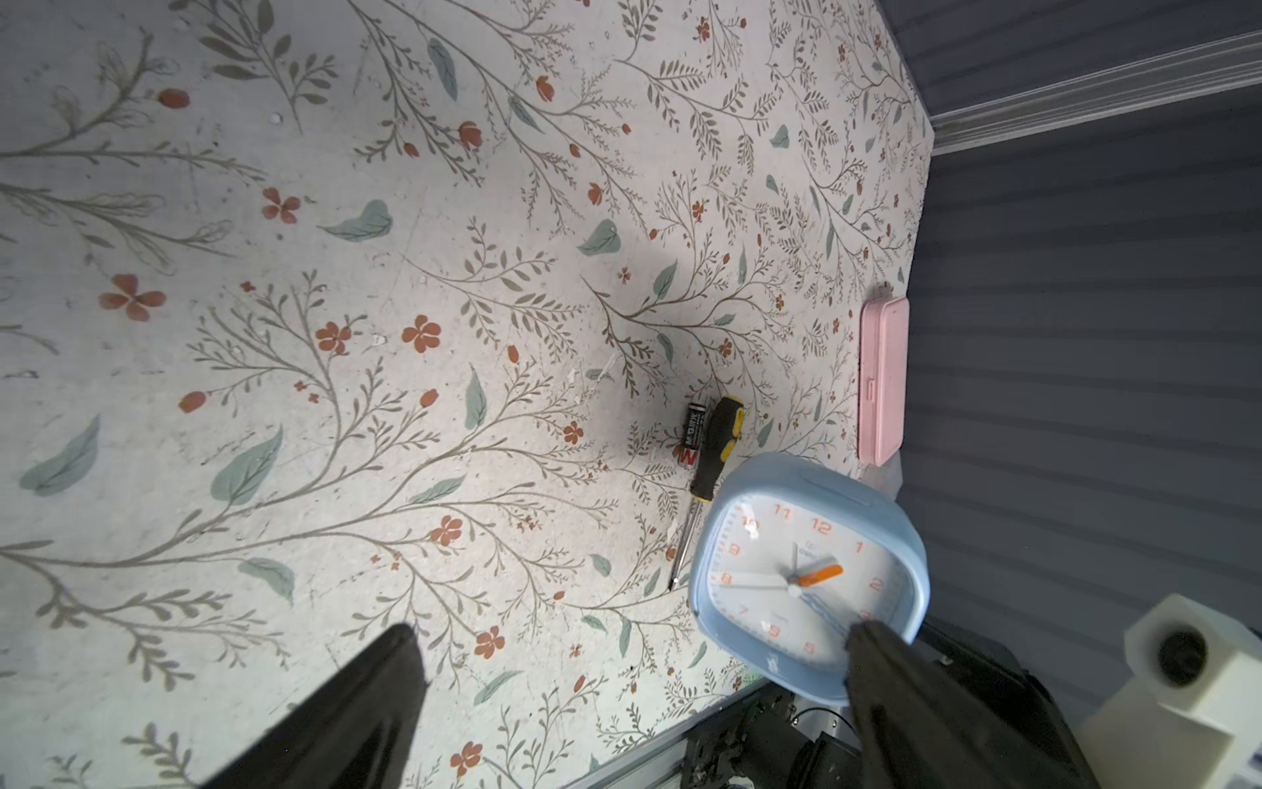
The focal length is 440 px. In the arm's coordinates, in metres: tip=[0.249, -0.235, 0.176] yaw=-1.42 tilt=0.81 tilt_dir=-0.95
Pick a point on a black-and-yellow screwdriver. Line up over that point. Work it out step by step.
Black-and-yellow screwdriver: at (714, 450)
Where the gripper would land: (401, 475)
Offset right in the picture ≈ 0.218 m
Offset up in the picture ≈ -0.024 m (measured parallel to the ground, though from here the point appears above the landing spot)
Picture right, in the arm's axes = (cos(yaw), sin(yaw)) = (cos(-1.42), sin(-1.42)) = (0.150, -0.989)
Picture up, in the arm's axes = (-sin(yaw), cos(yaw)) = (0.989, 0.150)
Move = offset right * picture right + offset up * picture up = 0.218 * (0.150, -0.989) + (-0.024) * (0.989, 0.150) = (0.009, -0.219) m
New position = tip + move = (0.249, -0.235) + (0.009, -0.219) = (0.258, -0.454) m
Length of the move = sqrt(0.009^2 + (-0.219)^2) = 0.219 m
Already lined up (within 0.02 m)? 0.219 >= 0.02, so no
